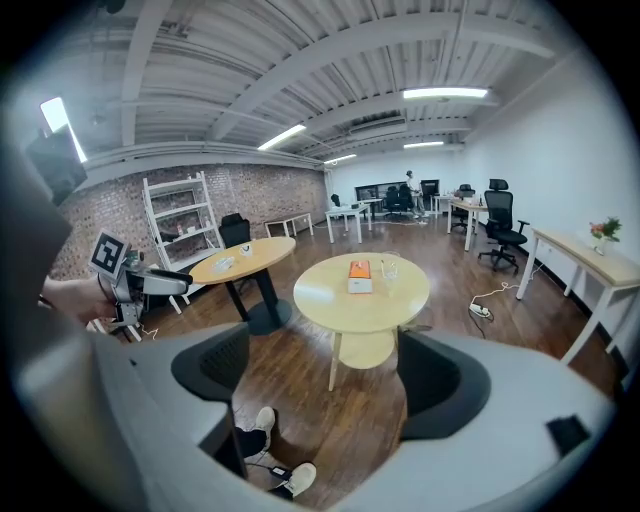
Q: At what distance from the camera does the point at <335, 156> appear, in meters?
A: about 5.73 m
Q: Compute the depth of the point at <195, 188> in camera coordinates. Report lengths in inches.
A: about 94 in
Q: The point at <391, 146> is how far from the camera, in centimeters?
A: about 455 cm
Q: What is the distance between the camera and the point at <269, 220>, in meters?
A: about 4.11 m
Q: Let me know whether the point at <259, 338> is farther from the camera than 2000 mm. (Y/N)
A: N
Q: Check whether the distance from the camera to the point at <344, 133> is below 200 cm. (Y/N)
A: N
